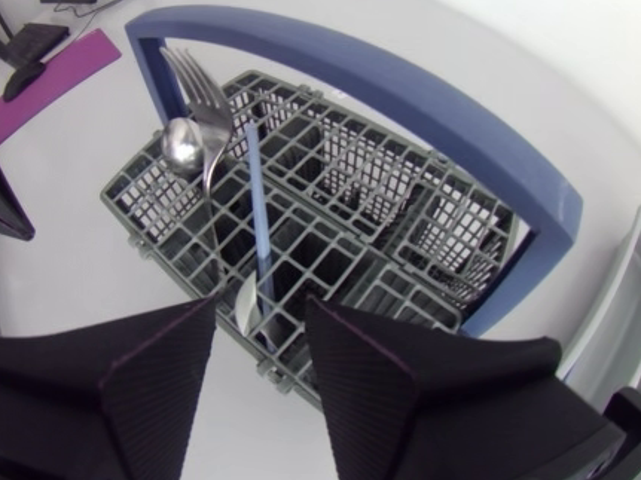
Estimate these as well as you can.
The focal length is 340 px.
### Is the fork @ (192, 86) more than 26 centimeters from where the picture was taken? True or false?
False.

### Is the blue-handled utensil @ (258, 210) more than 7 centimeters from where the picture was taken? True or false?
True.

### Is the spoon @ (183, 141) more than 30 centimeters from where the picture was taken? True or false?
False.

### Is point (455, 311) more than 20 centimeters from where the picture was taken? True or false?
False.

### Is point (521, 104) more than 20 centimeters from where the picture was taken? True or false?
True.

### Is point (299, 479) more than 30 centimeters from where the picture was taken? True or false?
False.

